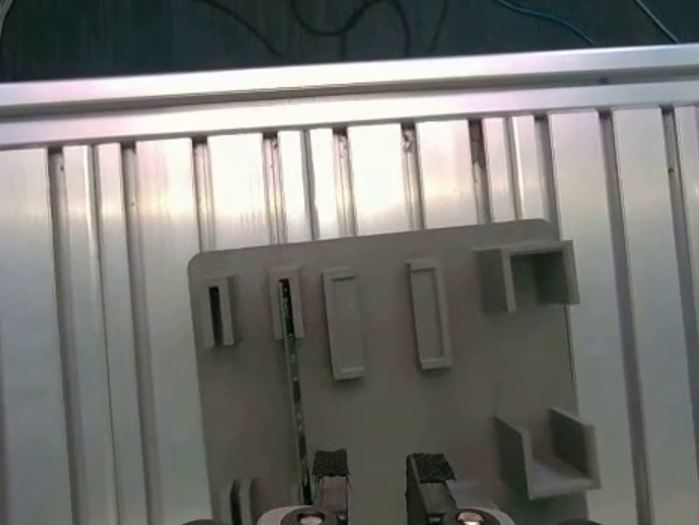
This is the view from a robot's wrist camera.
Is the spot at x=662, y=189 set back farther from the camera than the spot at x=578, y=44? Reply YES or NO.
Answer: NO
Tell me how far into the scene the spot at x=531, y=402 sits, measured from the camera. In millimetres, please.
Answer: approximately 337 mm
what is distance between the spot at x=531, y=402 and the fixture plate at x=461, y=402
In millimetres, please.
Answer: approximately 40 mm
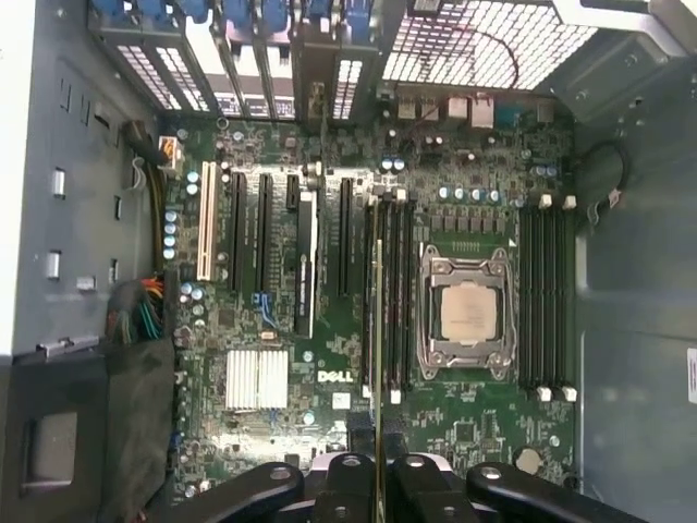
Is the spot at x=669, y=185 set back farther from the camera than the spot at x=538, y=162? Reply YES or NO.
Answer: NO
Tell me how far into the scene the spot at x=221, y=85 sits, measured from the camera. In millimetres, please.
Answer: approximately 277 mm
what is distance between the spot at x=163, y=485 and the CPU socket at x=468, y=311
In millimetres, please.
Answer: approximately 250 mm
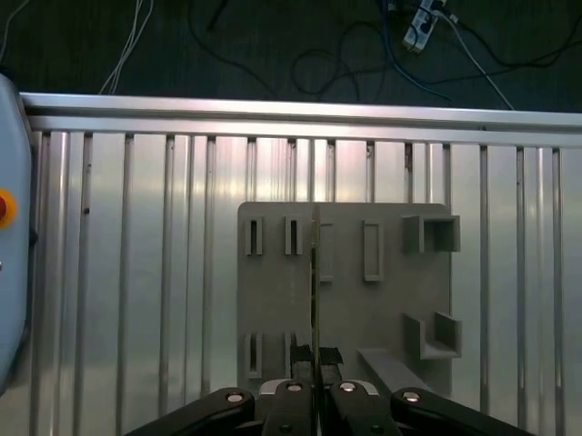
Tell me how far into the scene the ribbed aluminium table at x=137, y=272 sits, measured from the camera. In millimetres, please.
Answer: approximately 345 mm
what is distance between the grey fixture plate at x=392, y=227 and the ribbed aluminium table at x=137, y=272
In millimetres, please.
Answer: approximately 250 mm
